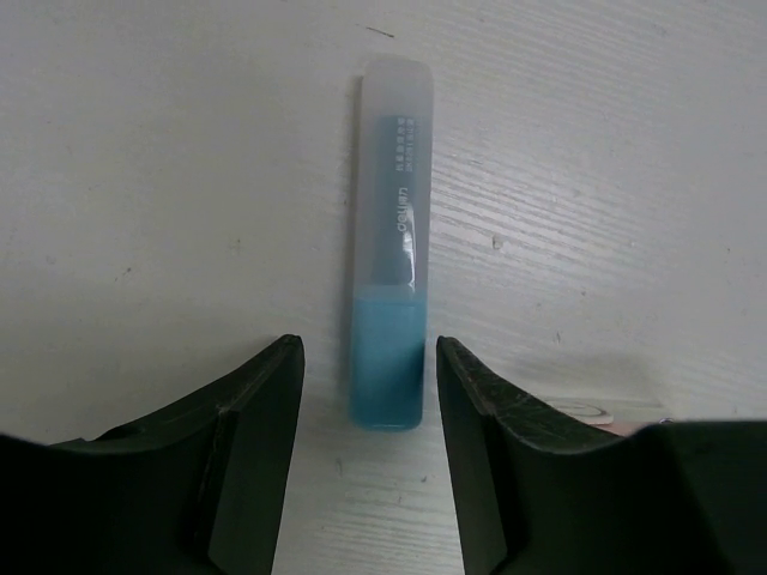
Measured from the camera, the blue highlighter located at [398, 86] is 0.160 m away.
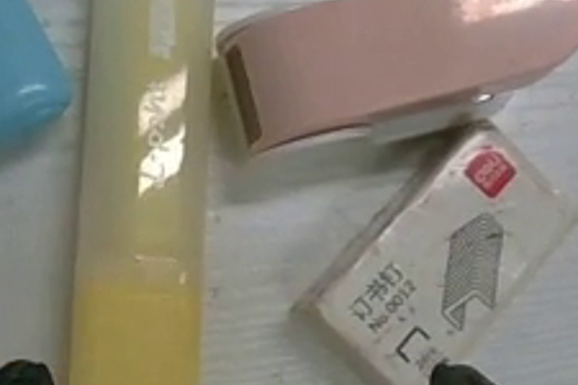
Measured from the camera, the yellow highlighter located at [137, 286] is 0.184 m away.
